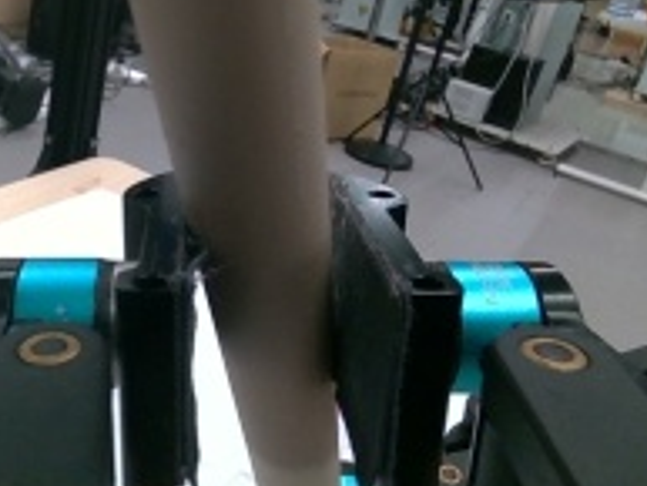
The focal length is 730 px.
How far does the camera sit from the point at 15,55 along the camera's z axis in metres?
2.340

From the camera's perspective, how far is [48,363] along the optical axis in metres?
0.065

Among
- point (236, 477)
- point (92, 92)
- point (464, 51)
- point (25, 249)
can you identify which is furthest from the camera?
point (464, 51)

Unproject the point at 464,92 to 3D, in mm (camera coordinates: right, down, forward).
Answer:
(630, -701, 3496)

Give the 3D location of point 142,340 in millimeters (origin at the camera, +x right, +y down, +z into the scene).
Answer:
(-19, 10, 74)

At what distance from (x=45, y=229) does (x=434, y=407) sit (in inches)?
19.35

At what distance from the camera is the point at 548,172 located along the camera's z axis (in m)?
3.355

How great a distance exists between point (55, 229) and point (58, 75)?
0.940m

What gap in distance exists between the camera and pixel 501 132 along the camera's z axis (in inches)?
139.24

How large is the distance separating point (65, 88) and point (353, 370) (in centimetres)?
140.0

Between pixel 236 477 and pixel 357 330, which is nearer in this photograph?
pixel 357 330

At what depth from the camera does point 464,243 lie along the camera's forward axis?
7.875 feet

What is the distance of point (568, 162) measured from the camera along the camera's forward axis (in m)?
3.541

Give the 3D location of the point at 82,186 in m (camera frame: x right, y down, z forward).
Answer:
(-0.224, -0.053, 0.649)

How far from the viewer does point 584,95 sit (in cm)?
435.9

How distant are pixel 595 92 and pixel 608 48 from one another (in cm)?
24.9

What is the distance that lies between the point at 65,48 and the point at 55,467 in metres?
1.417

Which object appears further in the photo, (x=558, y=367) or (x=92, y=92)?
(x=92, y=92)

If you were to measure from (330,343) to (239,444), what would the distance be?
307 mm

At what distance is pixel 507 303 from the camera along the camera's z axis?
8.6 cm

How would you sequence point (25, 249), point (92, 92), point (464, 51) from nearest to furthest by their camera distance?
point (25, 249) < point (92, 92) < point (464, 51)

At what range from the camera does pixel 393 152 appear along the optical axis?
9.634 ft

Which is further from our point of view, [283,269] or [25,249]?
[25,249]
